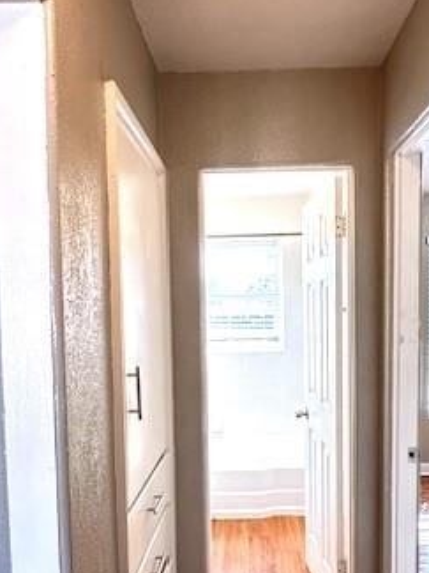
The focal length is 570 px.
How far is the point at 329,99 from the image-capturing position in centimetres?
224

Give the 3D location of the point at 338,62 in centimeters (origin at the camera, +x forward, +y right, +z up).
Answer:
(219, 46, 83)

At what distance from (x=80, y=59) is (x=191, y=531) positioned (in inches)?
70.4

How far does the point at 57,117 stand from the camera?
1082mm

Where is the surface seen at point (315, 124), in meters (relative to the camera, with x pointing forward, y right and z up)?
(2.24, 0.39, 0.61)

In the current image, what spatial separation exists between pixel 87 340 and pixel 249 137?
1.29 meters

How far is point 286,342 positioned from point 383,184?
220 centimetres

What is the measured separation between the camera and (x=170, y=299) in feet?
7.41

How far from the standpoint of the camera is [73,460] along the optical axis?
3.59 ft

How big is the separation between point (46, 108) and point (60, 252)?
248 mm

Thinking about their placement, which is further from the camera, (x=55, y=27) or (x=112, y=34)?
(x=112, y=34)

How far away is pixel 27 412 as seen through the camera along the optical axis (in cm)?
102

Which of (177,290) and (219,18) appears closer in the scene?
(219,18)

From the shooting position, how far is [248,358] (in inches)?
167

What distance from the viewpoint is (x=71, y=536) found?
1.06m

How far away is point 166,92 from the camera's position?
2.27 metres

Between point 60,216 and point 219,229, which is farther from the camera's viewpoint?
point 219,229

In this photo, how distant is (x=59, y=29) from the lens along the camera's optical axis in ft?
3.67

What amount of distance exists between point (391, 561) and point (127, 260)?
1.45 metres

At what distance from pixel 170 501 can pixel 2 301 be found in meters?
1.41

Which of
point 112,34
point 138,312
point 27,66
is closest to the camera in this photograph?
point 27,66

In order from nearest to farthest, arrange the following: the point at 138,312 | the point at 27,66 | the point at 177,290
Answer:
the point at 27,66 < the point at 138,312 < the point at 177,290

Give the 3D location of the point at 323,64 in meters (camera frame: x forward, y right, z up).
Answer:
(2.21, 0.41, 0.82)
